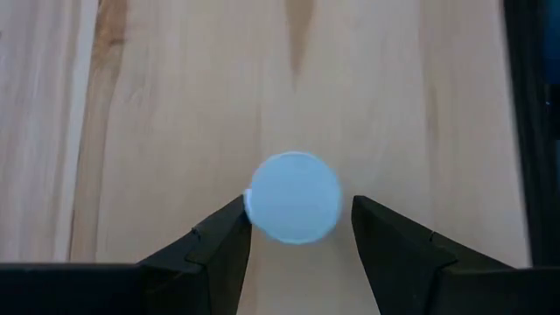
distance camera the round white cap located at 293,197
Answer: 7.5 centimeters
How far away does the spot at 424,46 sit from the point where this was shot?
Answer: 16.4 centimeters
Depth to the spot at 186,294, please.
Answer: 4.6 centimeters
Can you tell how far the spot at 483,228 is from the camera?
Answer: 15.0 centimeters
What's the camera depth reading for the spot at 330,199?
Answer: 7.6 centimeters
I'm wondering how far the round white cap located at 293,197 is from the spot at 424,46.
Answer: 14.1 centimeters
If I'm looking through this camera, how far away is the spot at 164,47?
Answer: 15.1 centimeters
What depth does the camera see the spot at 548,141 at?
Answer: 16.1 centimeters
